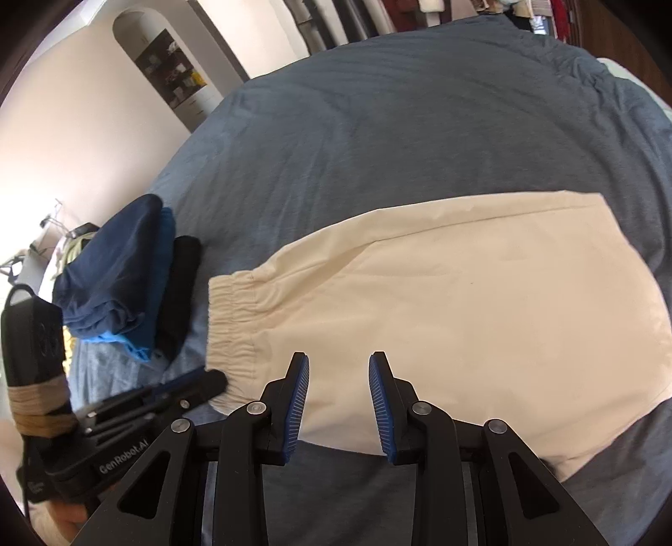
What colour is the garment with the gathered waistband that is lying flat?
Cream or pale beige
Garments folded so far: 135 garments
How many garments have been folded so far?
So far, 135 garments have been folded.
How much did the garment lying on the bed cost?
Can't tell from the photo
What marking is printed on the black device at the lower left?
It has the text "GenRobot.AI" printed on it in light letters.
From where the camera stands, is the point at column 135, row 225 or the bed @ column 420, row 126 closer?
point at column 135, row 225
